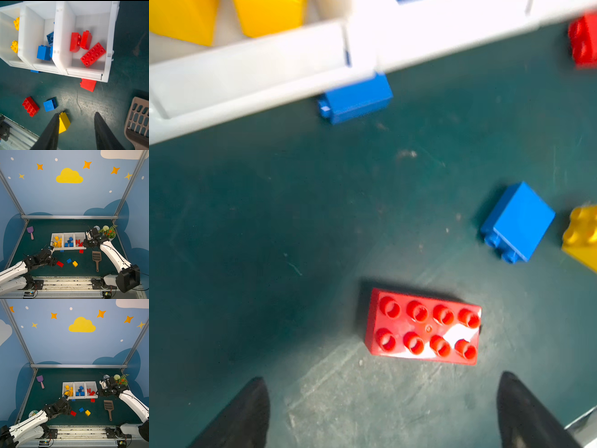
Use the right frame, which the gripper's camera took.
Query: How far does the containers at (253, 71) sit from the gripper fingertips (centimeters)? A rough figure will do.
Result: 13 cm
